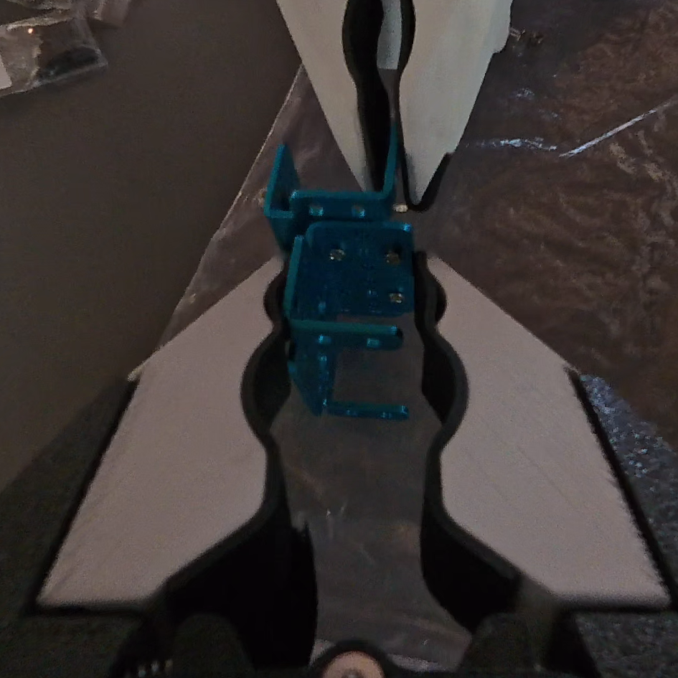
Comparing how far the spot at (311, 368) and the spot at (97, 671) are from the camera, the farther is the spot at (311, 368).
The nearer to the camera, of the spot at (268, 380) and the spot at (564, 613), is the spot at (564, 613).
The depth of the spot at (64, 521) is 2.9 inches.
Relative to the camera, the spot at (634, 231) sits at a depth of 7.4 inches.
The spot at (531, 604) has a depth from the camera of 2.6 inches.
